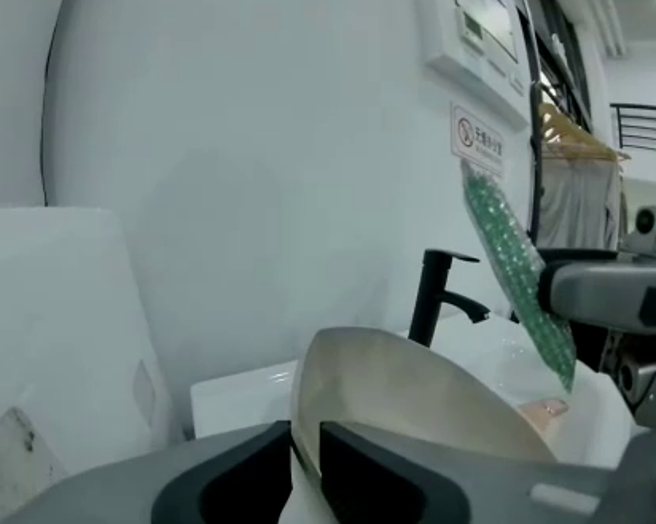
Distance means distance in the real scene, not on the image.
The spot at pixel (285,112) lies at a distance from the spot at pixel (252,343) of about 32.2 cm.
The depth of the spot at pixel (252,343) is 31.6 cm.
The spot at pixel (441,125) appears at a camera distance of 45.3 cm.
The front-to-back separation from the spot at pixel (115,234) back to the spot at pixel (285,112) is 10.8 cm.
